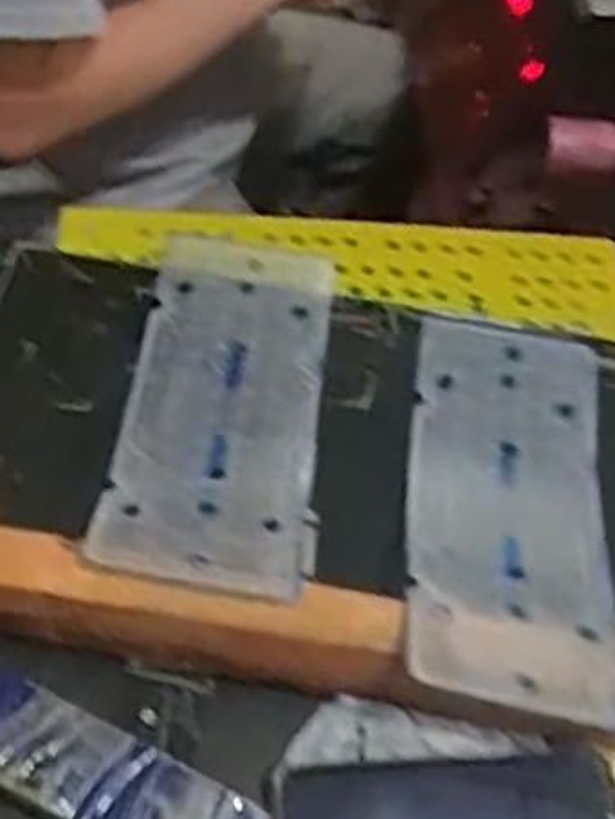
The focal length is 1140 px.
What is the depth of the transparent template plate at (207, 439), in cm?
66.2
